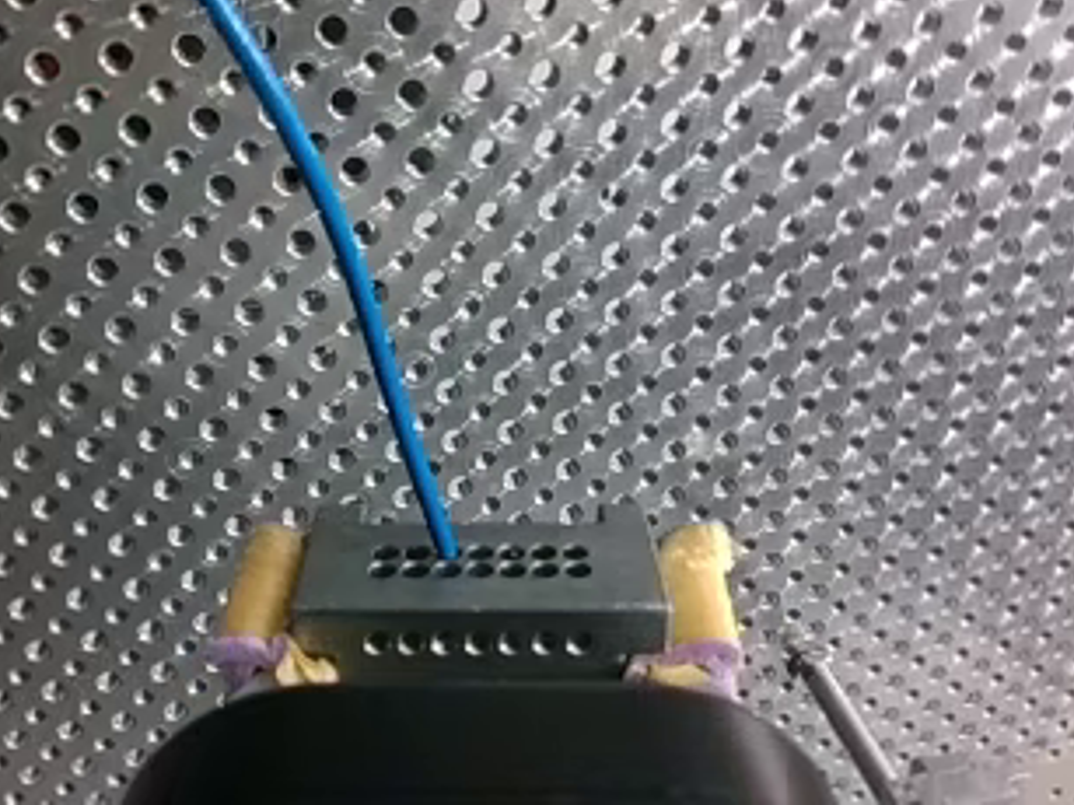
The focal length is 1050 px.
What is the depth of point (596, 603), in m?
0.114
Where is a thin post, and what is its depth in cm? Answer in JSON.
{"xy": [837, 729], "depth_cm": 42.1}
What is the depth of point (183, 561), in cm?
37.6
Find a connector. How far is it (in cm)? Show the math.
Location: (477, 614)
Edge pixels: (288, 595), (662, 595)
Size in the image = 662 − 288 = 374 px
True size ≈ 4.2 cm
Depth = focal length × true size / size in the image = 1050 × 4.2 / 374 = 11.8 cm
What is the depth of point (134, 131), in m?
0.308
